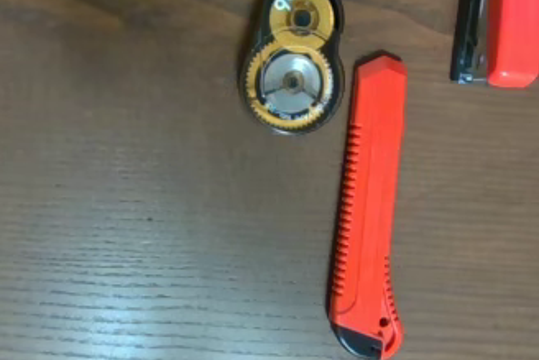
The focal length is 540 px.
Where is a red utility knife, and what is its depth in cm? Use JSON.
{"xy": [363, 316], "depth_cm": 26.5}
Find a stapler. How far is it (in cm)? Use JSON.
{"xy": [503, 5], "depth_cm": 21.7}
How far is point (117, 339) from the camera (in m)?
0.27
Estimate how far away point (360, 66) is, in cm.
25.3
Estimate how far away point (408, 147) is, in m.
0.27
